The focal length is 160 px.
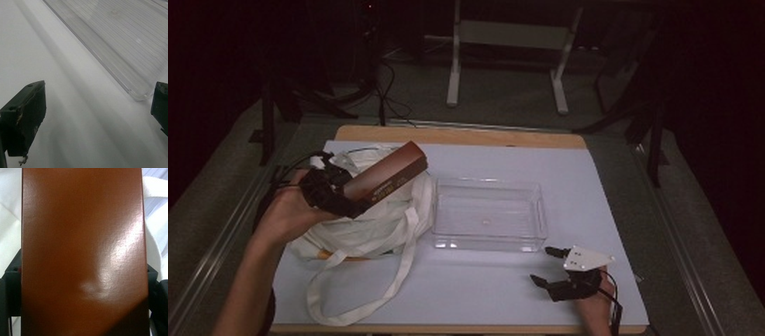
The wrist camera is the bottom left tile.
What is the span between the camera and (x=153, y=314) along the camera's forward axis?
0.080 meters

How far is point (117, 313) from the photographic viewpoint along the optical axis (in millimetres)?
73

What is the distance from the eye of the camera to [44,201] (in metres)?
0.071

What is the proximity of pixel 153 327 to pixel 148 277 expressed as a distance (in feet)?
0.076

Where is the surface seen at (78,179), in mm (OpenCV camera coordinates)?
(-3, -34, 75)

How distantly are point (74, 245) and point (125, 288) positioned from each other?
0.030m

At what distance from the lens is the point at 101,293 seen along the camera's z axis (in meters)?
0.072

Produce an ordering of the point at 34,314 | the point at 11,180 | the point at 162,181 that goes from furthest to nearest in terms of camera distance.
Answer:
the point at 11,180 → the point at 162,181 → the point at 34,314

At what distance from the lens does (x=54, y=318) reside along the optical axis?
0.225 ft

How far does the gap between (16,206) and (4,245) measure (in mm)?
66

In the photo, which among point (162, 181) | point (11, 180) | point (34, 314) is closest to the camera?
point (34, 314)

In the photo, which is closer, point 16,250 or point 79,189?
point 79,189

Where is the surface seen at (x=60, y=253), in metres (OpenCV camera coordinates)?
(-0.011, 0.000, 0.071)

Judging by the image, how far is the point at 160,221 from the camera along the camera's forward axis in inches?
11.00

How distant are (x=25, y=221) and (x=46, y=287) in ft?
0.105

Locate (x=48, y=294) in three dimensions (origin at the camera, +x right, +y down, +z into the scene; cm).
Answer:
(-1.6, 1.9, 6.9)

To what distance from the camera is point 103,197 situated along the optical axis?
0.248ft

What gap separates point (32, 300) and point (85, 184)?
0.059 m

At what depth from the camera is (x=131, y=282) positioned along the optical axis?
0.075 metres

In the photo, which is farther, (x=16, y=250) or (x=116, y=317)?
(x=16, y=250)

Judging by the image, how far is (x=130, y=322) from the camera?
0.074 m

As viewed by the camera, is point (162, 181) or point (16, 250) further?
point (16, 250)
